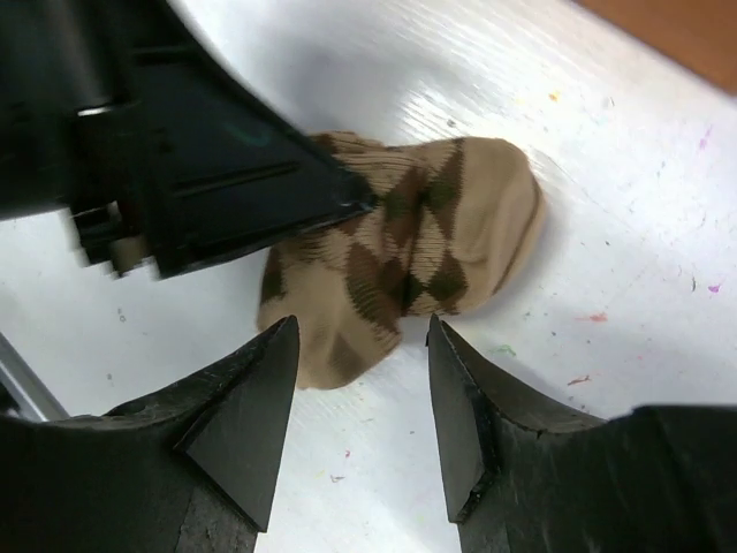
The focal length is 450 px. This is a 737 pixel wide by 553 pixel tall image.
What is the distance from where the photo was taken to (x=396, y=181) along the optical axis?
0.180m

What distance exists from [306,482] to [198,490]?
179 millimetres

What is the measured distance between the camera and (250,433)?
9.6 centimetres

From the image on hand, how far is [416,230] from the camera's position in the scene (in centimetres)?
19.2

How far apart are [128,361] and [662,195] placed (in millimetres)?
294

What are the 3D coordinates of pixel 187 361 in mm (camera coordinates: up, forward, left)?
(-50, 258, 109)

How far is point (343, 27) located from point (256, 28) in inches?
2.03

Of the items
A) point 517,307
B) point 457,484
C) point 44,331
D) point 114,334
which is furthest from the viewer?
point 44,331

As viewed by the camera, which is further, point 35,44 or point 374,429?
point 374,429

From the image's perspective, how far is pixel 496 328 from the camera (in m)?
0.197

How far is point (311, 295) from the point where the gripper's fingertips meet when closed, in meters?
0.033

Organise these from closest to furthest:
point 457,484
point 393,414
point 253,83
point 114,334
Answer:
point 457,484
point 393,414
point 253,83
point 114,334

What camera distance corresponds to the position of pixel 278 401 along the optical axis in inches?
4.70

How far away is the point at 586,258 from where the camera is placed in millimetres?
184

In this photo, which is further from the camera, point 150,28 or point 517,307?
point 517,307

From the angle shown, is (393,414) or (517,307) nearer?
(517,307)

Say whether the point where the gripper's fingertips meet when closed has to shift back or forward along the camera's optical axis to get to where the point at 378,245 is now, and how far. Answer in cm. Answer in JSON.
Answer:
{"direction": "forward", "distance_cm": 3.1}

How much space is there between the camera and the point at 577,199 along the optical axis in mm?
184

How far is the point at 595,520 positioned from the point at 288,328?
103mm

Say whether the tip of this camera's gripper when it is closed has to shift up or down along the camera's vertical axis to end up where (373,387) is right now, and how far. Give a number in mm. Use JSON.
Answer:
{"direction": "down", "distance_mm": 36}

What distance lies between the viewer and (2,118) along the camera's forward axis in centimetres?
11.4

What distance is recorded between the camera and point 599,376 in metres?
0.183

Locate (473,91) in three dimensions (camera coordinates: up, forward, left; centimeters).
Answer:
(8.0, 19.8, -4.2)

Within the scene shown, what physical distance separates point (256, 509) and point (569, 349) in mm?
138

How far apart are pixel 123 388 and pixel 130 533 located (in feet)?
0.840

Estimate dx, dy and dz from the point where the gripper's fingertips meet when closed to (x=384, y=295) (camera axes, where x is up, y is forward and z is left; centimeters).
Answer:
(1.0, 2.8, -0.8)

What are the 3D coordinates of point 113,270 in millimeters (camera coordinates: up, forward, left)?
(1, 127, 75)
